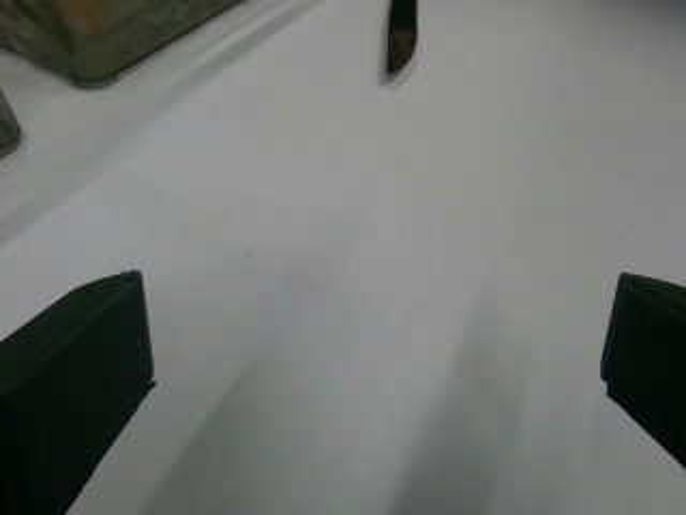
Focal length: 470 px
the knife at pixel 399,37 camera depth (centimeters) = 23.1
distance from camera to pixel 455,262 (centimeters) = 15.3
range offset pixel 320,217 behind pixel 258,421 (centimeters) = 4.4
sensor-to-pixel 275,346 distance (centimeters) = 12.7
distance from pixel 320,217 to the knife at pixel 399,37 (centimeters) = 12.6
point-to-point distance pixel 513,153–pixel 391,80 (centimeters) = 6.6
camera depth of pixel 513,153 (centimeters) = 19.3
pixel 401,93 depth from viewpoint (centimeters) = 20.9
